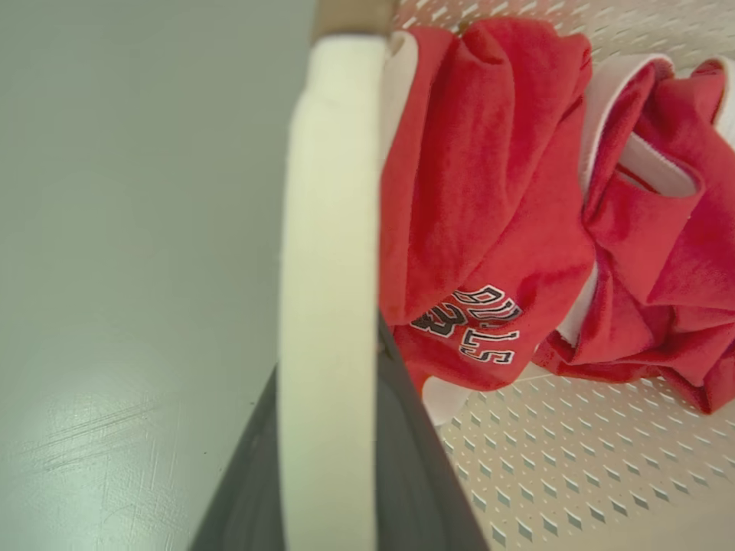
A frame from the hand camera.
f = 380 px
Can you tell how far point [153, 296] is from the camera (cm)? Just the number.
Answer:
18.3
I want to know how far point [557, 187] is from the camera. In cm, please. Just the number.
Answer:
14.1
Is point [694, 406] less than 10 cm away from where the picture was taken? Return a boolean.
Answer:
False
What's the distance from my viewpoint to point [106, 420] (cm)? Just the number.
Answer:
18.1
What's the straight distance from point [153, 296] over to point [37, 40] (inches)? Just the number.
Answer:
4.8
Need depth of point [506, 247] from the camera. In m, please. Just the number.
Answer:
0.138
